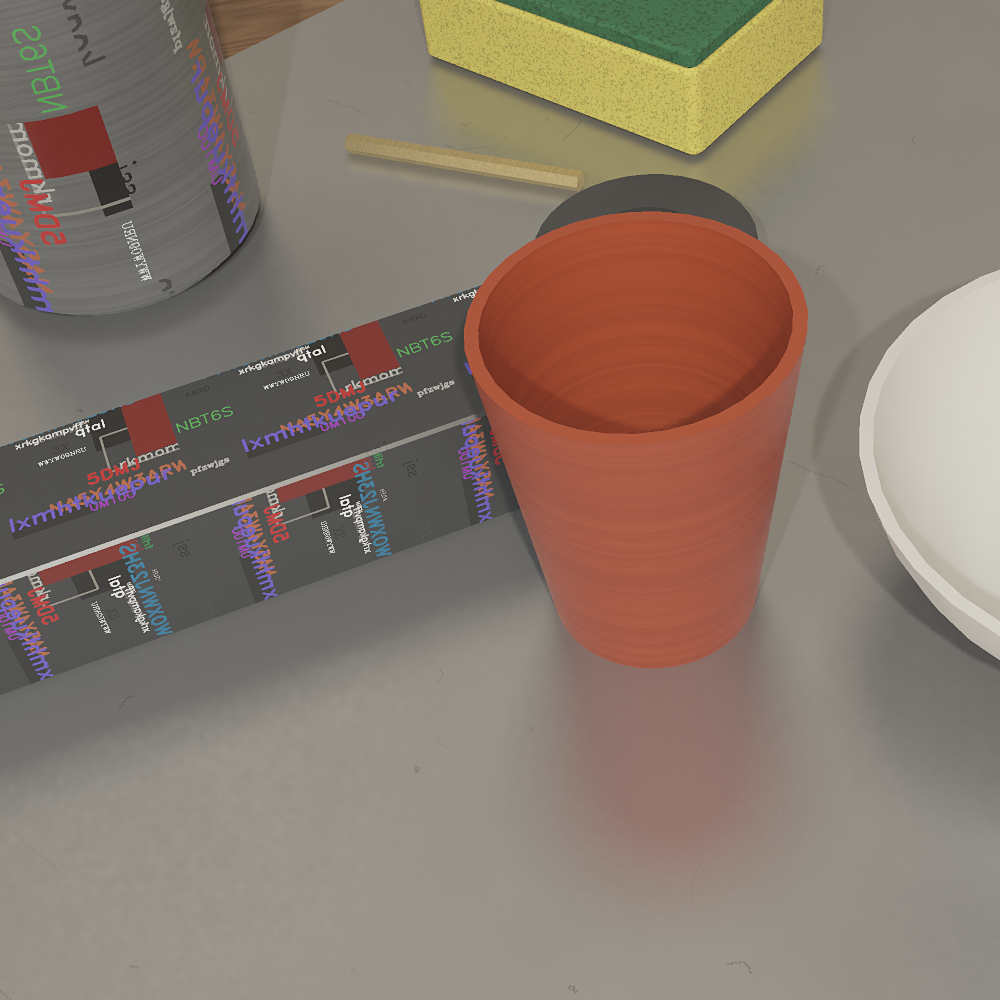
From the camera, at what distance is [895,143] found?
0.515 meters

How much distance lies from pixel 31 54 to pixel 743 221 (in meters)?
0.194

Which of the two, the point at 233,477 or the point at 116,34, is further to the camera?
the point at 116,34

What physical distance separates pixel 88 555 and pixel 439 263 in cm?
15.9

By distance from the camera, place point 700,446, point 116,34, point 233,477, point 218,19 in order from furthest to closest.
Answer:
1. point 218,19
2. point 116,34
3. point 233,477
4. point 700,446

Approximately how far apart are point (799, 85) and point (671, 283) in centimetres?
19.2

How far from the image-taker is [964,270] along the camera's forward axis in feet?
1.554

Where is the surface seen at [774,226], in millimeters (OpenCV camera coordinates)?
(80, -80, 496)

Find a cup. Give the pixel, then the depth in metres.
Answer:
(635,364), 0.394 metres

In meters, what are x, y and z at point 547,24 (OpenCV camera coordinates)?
(0.015, -0.147, 0.525)

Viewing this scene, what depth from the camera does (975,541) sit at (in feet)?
1.315

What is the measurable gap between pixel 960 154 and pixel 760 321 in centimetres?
17.6

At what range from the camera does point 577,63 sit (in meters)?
0.527

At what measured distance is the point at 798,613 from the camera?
0.401m

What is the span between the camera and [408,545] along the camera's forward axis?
427 mm

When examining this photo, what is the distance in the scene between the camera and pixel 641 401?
0.401 meters

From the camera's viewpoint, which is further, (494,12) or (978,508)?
(494,12)

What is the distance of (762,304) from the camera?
36.2 centimetres
